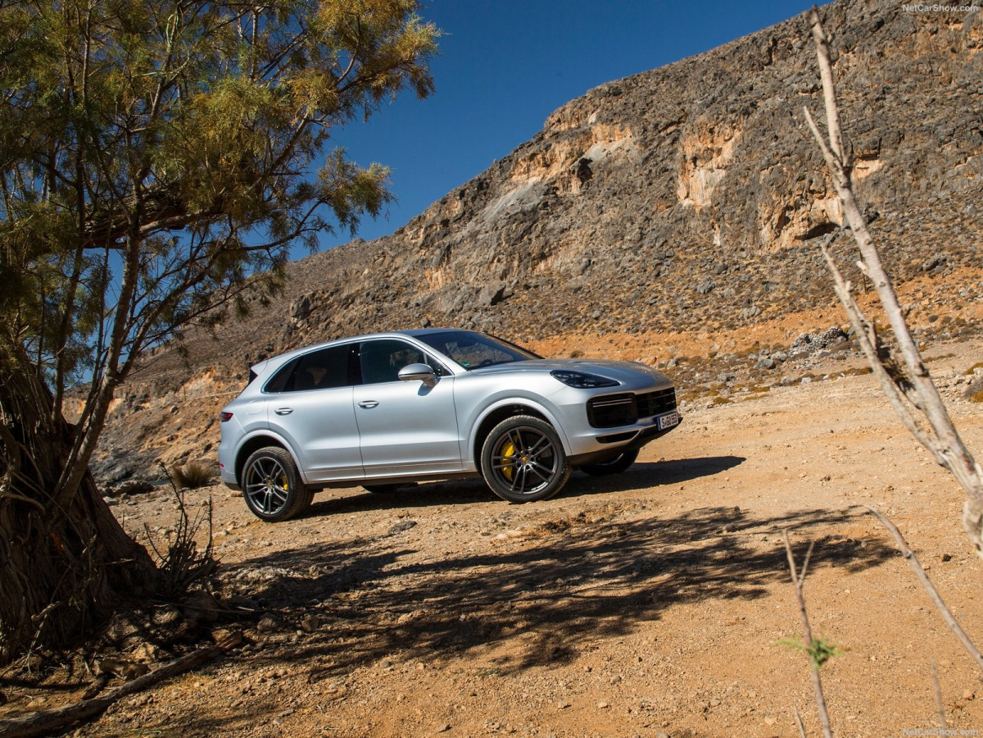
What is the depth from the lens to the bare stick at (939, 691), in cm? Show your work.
Edge pixels: (931, 661), (943, 731)
True span parallel to the image plane: about 13.0 cm
Span in the image = sqrt((943 - 931)^2 + (731 - 661)^2) = 71 px
Focal length: about 770 px
Depth = focal length * true span / span in the image = 770 * 13.0 / 71 = 141.0 cm
